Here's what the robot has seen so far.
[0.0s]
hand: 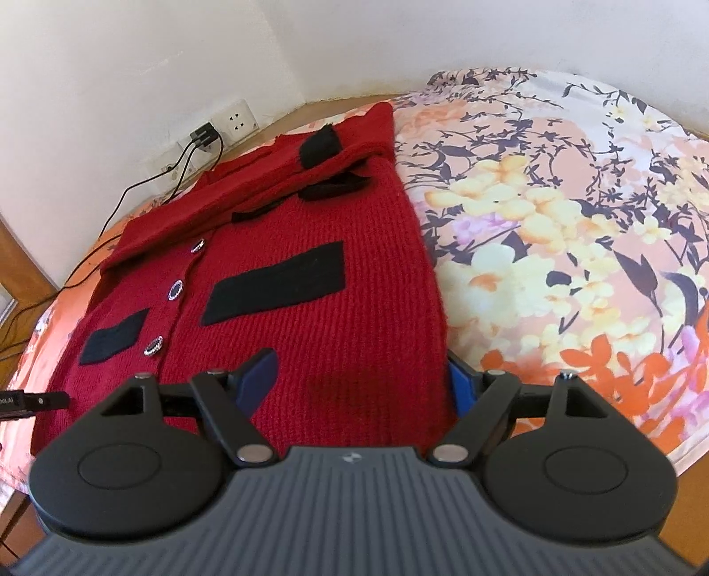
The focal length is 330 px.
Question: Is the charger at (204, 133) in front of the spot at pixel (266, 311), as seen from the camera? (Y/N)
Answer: N

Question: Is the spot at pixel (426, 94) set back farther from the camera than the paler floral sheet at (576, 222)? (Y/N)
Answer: Y

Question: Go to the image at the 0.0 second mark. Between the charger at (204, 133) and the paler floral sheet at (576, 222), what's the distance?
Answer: approx 66.3 centimeters

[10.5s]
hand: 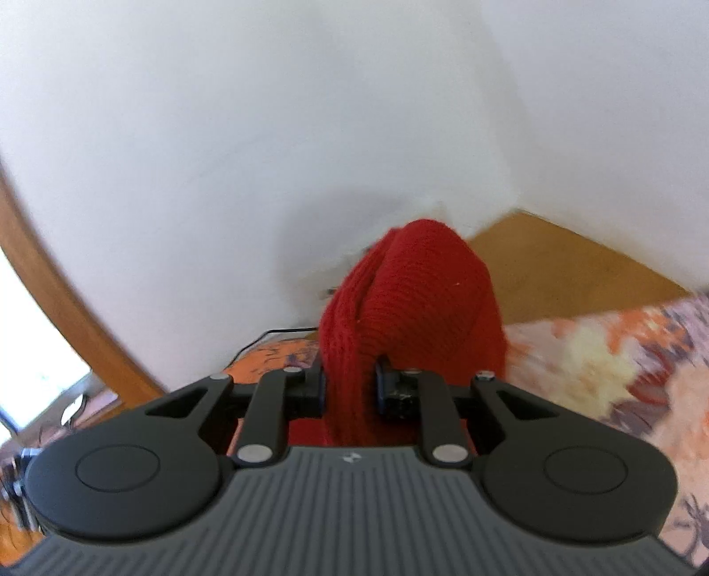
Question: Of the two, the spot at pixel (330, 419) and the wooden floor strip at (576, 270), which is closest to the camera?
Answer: The spot at pixel (330, 419) is closer.

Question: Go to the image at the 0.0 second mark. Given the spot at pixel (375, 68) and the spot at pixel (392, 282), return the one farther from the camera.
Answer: The spot at pixel (375, 68), I'd say.

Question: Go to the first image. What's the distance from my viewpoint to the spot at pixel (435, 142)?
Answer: Approximately 33.8 centimeters.

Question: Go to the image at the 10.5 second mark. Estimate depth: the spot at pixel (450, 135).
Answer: Looks like 49.8 centimeters.

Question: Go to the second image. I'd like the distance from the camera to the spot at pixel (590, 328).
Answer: Estimated at 31.4 centimeters.

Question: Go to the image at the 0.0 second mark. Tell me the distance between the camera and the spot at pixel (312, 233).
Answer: It's 27.4 centimeters away.

